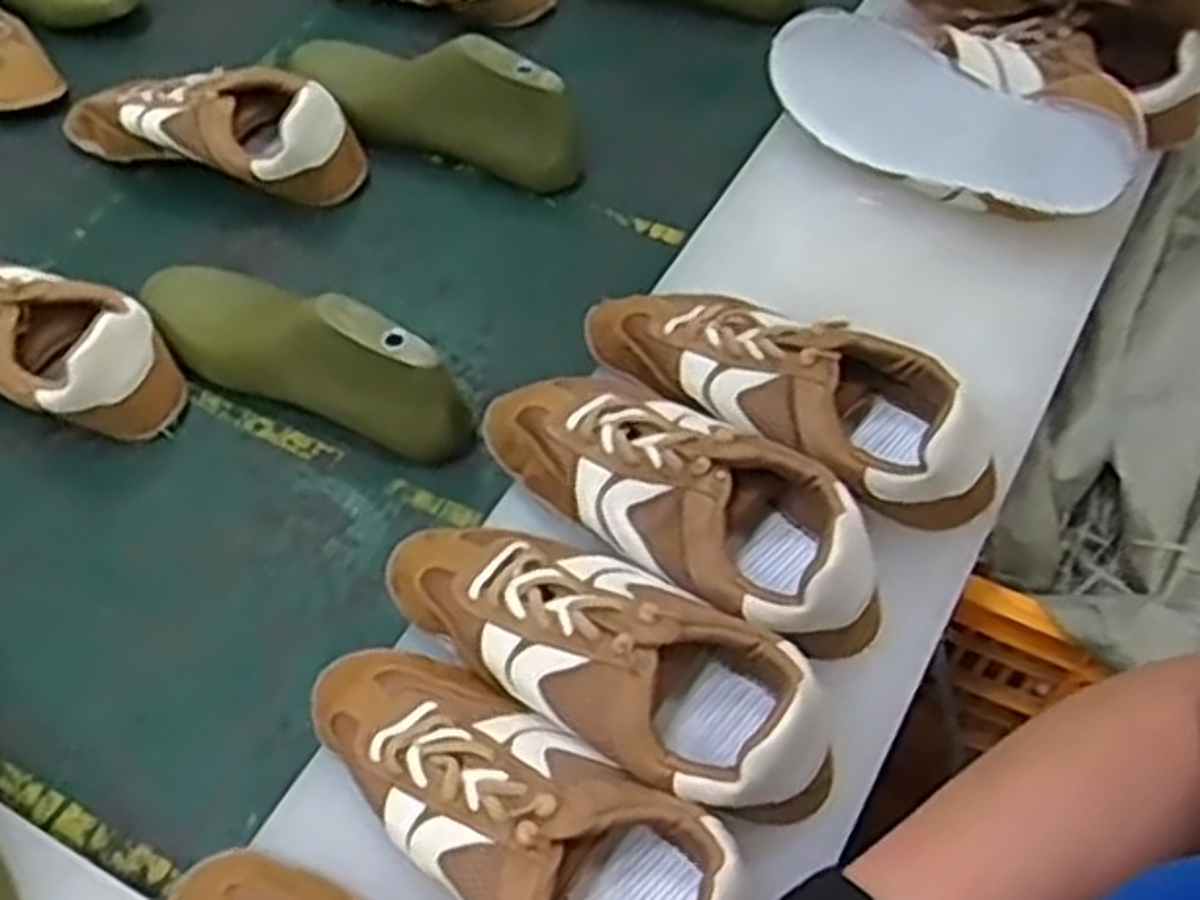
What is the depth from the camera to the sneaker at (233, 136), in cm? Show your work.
Opposite edges: (71, 107), (368, 174)
Actual size parallel to the image plane ≈ 22.3 cm
Size in pixels = √((368 − 71)² + (174 − 107)²) = 304 px
Focal length ≈ 1150 px
Depth = focal length × actual size ÷ size in pixels = 1150 × 22.3 ÷ 304 = 84.4 cm
